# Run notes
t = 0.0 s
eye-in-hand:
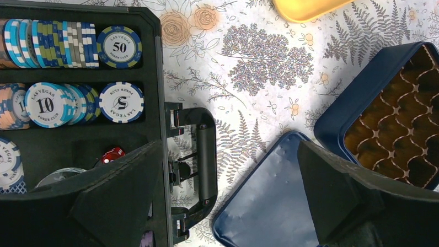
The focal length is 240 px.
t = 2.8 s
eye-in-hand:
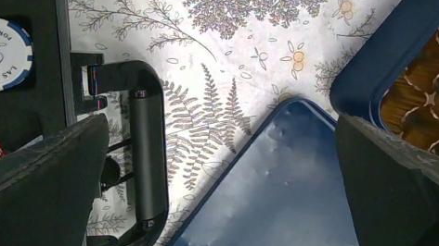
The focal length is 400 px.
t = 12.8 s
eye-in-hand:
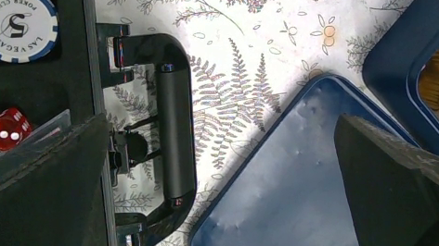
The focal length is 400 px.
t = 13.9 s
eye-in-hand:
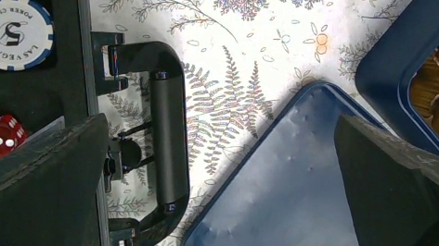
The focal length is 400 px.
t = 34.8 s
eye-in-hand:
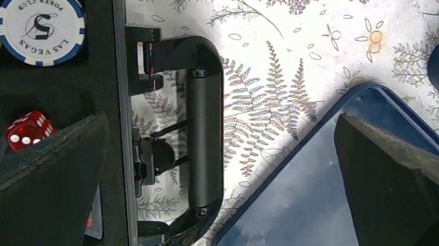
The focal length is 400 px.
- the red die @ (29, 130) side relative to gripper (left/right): left
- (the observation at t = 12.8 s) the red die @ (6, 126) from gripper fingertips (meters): 0.13
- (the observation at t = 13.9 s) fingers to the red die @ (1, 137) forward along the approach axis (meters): 0.03
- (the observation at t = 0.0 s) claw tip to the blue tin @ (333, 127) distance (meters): 0.20
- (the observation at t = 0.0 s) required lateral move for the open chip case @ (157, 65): left
